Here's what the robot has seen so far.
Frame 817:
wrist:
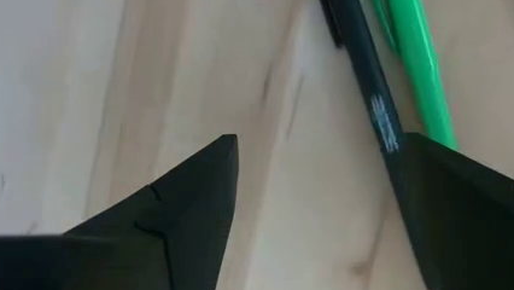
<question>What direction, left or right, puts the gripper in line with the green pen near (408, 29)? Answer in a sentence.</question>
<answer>Pretty sure it's right.</answer>
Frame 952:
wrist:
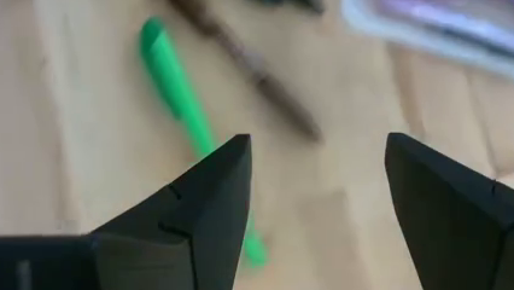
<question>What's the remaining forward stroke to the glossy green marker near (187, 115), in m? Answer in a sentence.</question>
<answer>The glossy green marker near (187, 115) is 0.089 meters ahead.</answer>
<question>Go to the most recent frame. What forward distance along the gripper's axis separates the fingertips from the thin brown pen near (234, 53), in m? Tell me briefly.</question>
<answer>Close to 0.112 meters.</answer>
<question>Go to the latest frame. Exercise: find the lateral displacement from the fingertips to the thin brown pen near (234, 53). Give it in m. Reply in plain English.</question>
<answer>0.042 meters to the left to line up with the thin brown pen near (234, 53).</answer>
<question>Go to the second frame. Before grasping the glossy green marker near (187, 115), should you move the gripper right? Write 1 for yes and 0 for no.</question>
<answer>0</answer>
